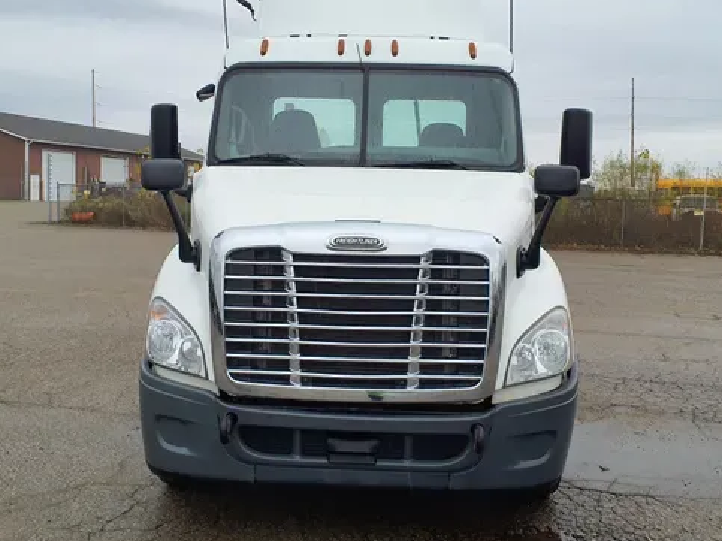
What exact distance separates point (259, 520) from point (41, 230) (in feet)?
82.0

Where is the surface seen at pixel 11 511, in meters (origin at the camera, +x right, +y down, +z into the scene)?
(-1.79, 1.23, 4.37)

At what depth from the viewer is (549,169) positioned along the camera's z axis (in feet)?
15.1

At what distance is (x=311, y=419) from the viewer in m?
3.75

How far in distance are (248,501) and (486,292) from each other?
177cm

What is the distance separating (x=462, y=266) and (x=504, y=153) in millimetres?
1641

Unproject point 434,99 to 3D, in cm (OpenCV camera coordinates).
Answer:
(46, -108, 533)

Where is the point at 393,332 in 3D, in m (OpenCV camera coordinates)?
(0.15, 0.28, 3.85)

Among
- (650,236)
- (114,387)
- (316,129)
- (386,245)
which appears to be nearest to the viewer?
(386,245)

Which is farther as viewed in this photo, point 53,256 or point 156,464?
point 53,256

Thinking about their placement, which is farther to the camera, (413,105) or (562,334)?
(413,105)

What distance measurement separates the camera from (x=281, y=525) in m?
4.26

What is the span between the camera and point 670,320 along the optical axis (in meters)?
11.1

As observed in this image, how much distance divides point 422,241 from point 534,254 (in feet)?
2.68

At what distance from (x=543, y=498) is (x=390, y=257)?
1.58 meters

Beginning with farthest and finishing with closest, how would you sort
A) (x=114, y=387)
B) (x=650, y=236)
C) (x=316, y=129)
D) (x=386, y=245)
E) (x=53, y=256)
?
(x=650, y=236)
(x=53, y=256)
(x=114, y=387)
(x=316, y=129)
(x=386, y=245)

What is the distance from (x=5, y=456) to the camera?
17.1ft

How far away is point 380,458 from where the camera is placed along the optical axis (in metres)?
3.79

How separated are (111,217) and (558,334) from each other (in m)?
28.4

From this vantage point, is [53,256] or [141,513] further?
[53,256]

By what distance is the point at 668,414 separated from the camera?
21.3ft

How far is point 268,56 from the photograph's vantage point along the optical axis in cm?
557

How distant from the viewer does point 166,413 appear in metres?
3.91
